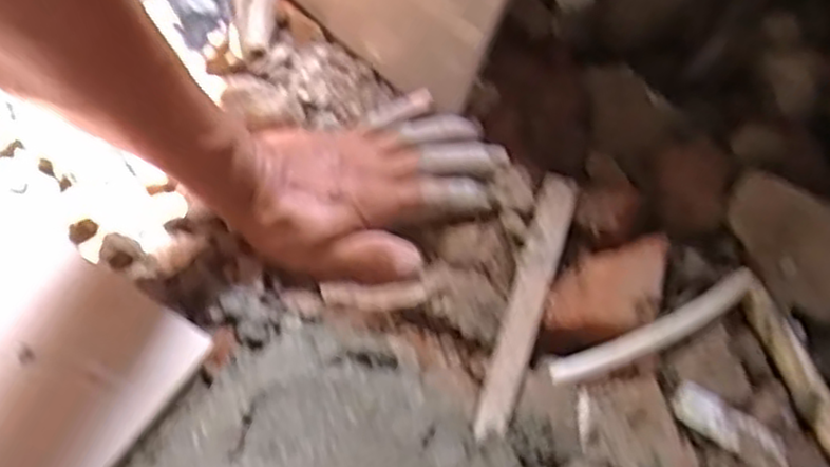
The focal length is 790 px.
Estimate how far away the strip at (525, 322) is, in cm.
43.0
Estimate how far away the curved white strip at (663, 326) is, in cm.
41.6
